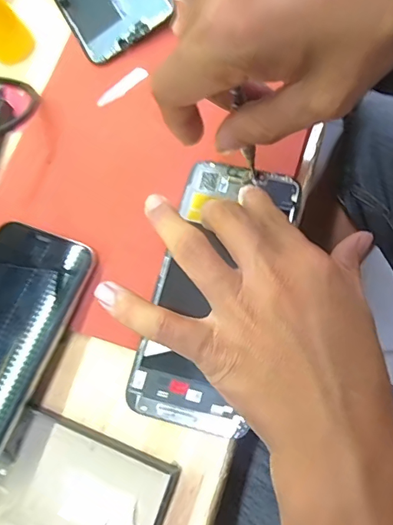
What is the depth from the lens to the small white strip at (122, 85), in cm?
32.2
